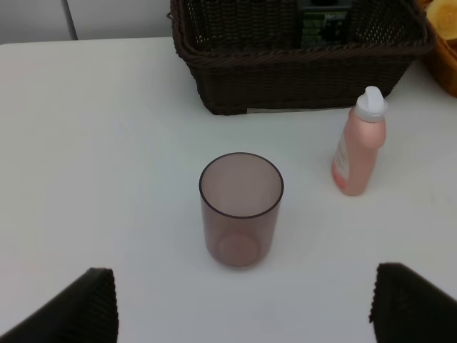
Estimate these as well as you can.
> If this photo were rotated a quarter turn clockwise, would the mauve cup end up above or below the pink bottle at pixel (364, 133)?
Above.
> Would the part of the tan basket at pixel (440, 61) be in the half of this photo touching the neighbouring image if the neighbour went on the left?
No.
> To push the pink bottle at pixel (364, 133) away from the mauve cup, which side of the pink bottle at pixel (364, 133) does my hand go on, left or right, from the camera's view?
Left.
